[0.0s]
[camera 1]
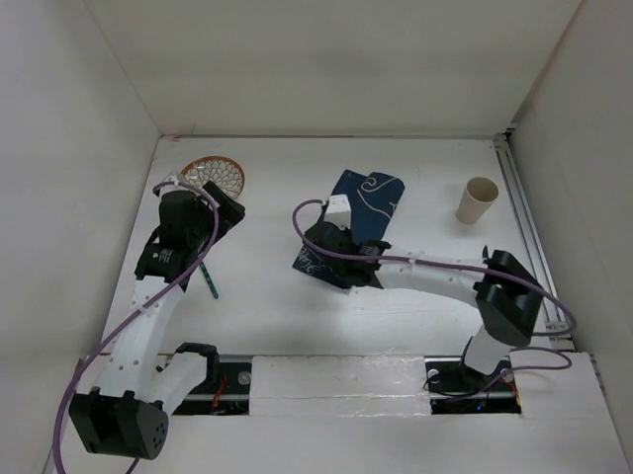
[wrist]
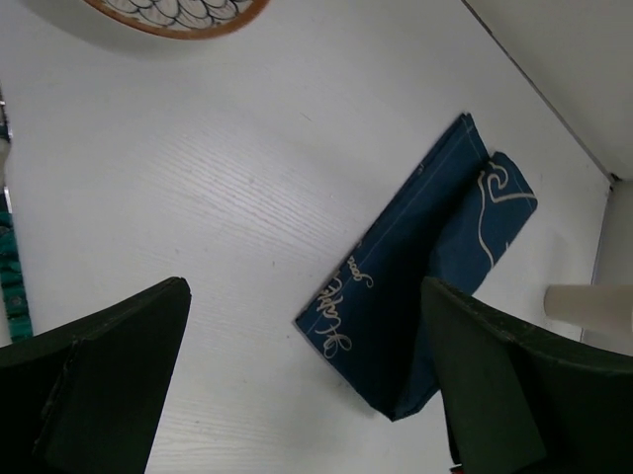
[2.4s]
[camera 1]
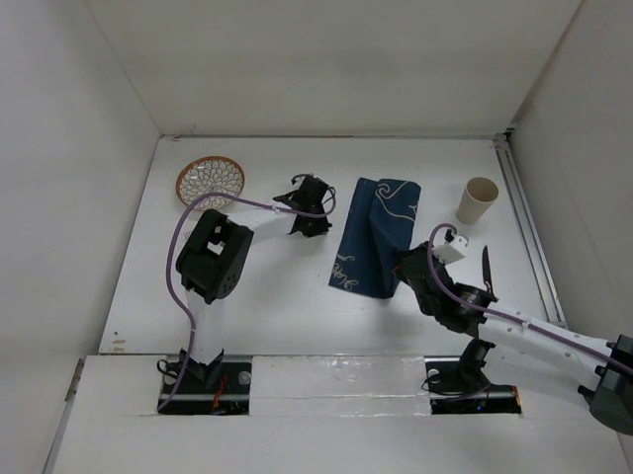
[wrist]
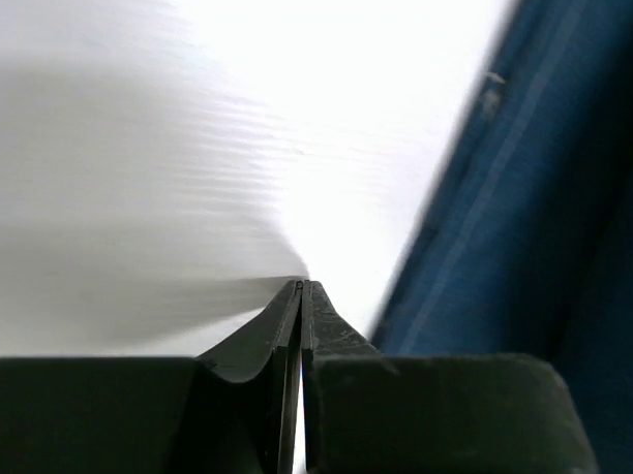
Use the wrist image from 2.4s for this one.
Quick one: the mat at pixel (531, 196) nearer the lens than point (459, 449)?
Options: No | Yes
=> No
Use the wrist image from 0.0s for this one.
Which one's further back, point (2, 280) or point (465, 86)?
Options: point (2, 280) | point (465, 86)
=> point (465, 86)
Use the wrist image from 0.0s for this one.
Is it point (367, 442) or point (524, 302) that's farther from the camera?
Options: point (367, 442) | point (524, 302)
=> point (524, 302)
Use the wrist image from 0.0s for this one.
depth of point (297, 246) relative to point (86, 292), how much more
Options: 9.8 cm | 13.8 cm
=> 9.8 cm
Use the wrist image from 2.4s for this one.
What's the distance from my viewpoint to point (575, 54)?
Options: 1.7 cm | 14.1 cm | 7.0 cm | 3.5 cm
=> 14.1 cm
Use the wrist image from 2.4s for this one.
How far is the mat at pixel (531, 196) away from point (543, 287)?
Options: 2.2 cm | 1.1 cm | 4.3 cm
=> 4.3 cm
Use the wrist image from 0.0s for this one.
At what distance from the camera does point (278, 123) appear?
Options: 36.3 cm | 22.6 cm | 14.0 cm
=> 36.3 cm
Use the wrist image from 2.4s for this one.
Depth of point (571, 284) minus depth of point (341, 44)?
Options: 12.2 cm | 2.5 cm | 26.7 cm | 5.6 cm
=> 5.6 cm
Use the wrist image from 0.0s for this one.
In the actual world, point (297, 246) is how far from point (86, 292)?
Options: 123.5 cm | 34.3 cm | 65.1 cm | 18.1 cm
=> 18.1 cm
